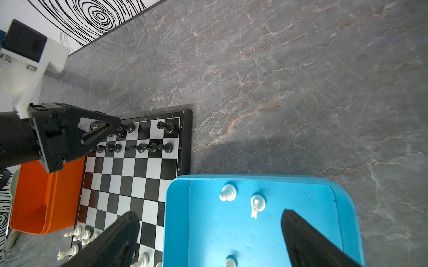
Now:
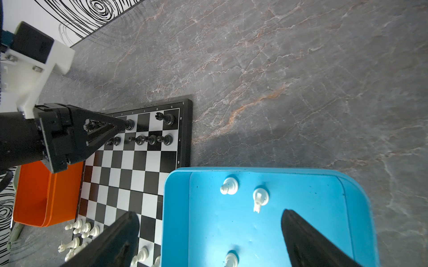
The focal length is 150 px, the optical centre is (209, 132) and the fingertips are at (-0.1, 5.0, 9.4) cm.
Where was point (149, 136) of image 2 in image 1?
[150, 143]
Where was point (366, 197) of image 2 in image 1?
[353, 203]
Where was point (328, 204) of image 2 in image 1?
[320, 209]
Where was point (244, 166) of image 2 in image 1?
[242, 173]
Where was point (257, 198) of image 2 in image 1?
[254, 204]
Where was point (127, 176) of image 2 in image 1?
[127, 182]
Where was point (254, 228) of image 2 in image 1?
[252, 233]
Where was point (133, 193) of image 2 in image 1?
[134, 199]
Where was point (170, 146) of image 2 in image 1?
[170, 154]
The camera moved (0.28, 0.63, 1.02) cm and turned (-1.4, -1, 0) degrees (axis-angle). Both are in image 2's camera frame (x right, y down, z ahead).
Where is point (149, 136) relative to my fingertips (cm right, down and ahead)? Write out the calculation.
In image 1: (150, 143)
Lens distortion: small
Without the rotation = (150, 143) rotated by (1.4, 1, 0) degrees = (153, 139)
Parallax in x = 153 - 149 = 4 px, too small to triangulate
Depth by eye ~ 25.9 cm
Right of the camera ~ -10.4 cm
Down from the camera ~ 0.5 cm
Offset = (right, down, depth) - fingertips = (-10.4, 0.5, 25.9) - (-0.1, 5.0, 9.4) = (-10.3, -4.5, 16.5) cm
If I closed now, would that point be between the fingertips? no
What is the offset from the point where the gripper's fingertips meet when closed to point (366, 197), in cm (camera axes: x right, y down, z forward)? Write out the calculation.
In image 1: (353, 203)
Lens distortion: small
Without the rotation = (353, 203) rotated by (1.4, 1, 0) degrees = (356, 200)
Parallax in x = 356 - 366 = -10 px
Pixels from centre = 356 - 209 = 147 px
Depth = (focal length * move right - pixels from centre * move ahead) / parallax = (150 * 0.28 - 147 * 1.02) / (-10) = (42 - 149.94) / (-10) = -107.94 / (-10) = 10.8 cm
Right of the camera ~ 11.4 cm
Down from the camera ~ 4.4 cm
Offset = (right, down, depth) - fingertips = (11.4, 4.4, 10.8) - (-0.1, 5.0, 9.4) = (11.5, -0.6, 1.4) cm
If I closed now, would that point be between the fingertips? no
